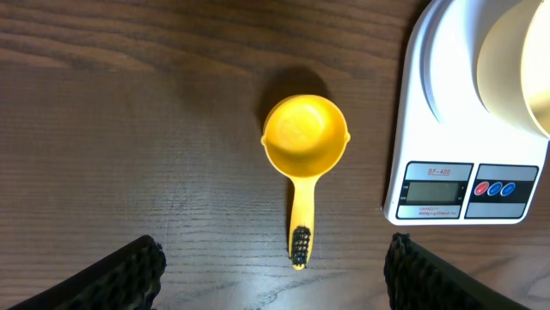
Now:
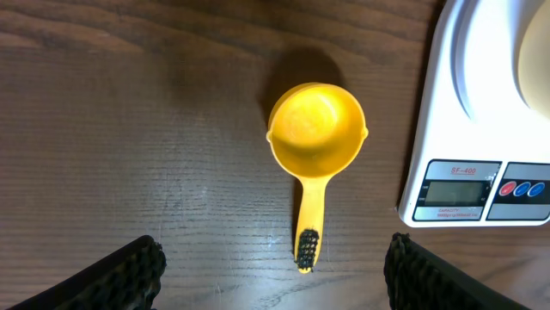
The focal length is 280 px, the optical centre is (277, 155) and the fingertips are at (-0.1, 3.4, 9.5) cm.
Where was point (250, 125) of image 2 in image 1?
[247, 133]
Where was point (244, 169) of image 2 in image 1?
[242, 172]
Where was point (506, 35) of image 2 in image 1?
[465, 49]
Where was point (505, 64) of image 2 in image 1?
[466, 73]
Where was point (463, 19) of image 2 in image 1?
[428, 37]
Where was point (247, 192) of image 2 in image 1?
[245, 193]
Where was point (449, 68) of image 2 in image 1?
[420, 79]
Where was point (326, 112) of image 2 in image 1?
[314, 120]
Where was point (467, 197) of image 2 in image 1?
[445, 196]
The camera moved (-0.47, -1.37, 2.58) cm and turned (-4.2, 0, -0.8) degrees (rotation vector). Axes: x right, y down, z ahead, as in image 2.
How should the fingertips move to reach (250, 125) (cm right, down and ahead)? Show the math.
In image 1: (247, 133)
Lens distortion: small
Without the rotation = (247, 133) rotated by (4.2, 0, 0.8) degrees = (247, 112)
Parallax in y = 112 − 125 = -13 px
Pixels from centre = 112 − 155 = -43 px
Depth = (focal length × move down − pixels from centre × move ahead) / parallax = (280 × (-1.37) − (-43) × 2.58) / (-13) = (-383.6 − (-110.94)) / (-13) = -272.66 / (-13) = 21.0 cm
Right of the camera = (x − centre x) × depth / focal length = (250 − 277) × 21.0 / 280 = -2.0 cm
Down from the camera = (y − centre y) × depth / focal length = (125 − 155) × 21.0 / 280 = -2.2 cm
From the fingertips = (right, down, depth) − fingertips = (-2.0, -2.2, 21.0) − (-0.1, 3.4, 9.5) = (-1.9, -5.6, 11.5) cm
Would the fingertips close on that exact spot? no
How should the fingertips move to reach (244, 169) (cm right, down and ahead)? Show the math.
In image 1: (242, 172)
Lens distortion: small
Without the rotation = (242, 172) rotated by (4.2, 0, 0.8) degrees = (242, 151)
Parallax in y = 151 − 169 = -18 px
Pixels from centre = 151 − 155 = -4 px
Depth = (focal length × move down − pixels from centre × move ahead) / parallax = (280 × (-1.37) − (-4) × 2.58) / (-18) = (-383.6 − (-10.32)) / (-18) = -373.28 / (-18) = 20.7 cm
Right of the camera = (x − centre x) × depth / focal length = (244 − 277) × 20.7 / 280 = -2.4 cm
Down from the camera = (y − centre y) × depth / focal length = (169 − 155) × 20.7 / 280 = 1.0 cm
From the fingertips = (right, down, depth) − fingertips = (-2.4, 1.0, 20.7) − (-0.1, 3.4, 9.5) = (-2.3, -2.4, 11.2) cm
Would the fingertips close on that exact spot? no
